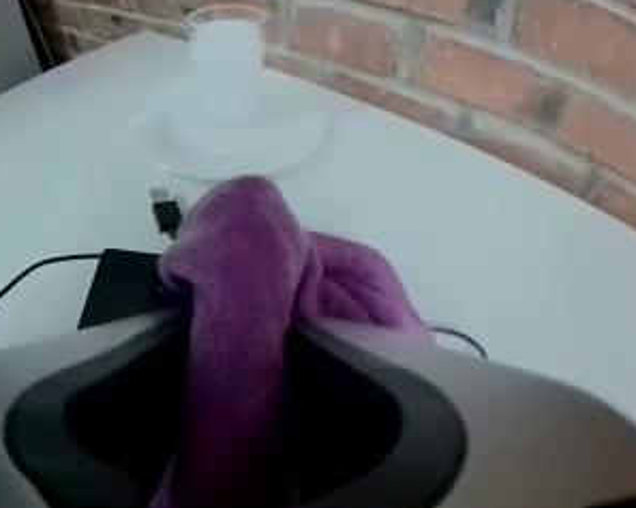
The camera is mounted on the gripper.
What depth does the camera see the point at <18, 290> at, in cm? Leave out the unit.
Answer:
13
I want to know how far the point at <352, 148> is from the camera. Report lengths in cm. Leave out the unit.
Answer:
23
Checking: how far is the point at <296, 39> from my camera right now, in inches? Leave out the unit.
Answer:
10
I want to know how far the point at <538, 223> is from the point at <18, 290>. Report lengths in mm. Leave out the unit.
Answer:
331
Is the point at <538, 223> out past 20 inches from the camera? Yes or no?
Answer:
no
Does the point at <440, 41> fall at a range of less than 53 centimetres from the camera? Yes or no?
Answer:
yes
